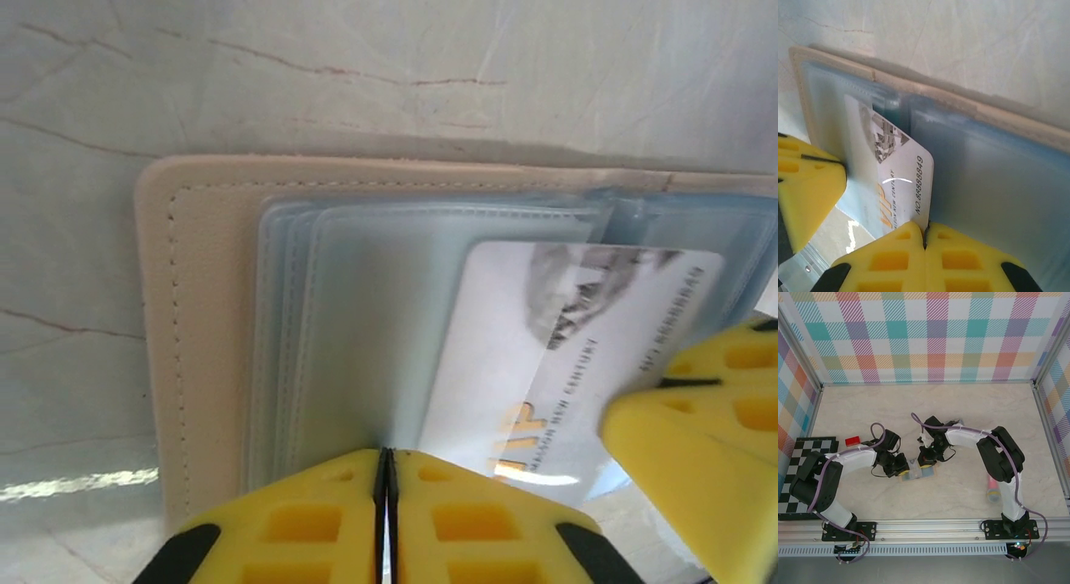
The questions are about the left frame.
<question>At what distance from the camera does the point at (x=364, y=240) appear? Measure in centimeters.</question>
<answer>7cm</answer>
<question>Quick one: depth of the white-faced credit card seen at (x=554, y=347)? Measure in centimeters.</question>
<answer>10cm</answer>
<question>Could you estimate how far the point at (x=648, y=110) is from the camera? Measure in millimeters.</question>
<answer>93mm</answer>
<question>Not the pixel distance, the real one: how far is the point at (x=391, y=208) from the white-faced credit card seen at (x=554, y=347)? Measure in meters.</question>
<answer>0.05m</answer>
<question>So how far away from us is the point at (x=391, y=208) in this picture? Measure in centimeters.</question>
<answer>7cm</answer>
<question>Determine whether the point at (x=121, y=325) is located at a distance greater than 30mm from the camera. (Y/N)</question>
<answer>Y</answer>
